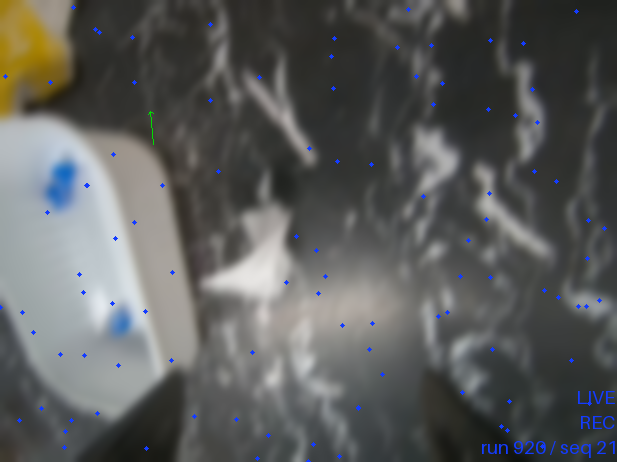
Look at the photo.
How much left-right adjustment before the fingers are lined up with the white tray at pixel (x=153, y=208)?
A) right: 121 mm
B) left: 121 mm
B
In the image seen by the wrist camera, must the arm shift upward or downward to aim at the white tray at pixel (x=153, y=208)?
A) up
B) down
A
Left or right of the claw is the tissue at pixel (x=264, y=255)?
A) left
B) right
A
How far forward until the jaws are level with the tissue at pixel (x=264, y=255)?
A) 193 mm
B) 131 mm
B
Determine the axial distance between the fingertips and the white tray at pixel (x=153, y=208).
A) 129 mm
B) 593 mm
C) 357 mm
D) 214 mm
A
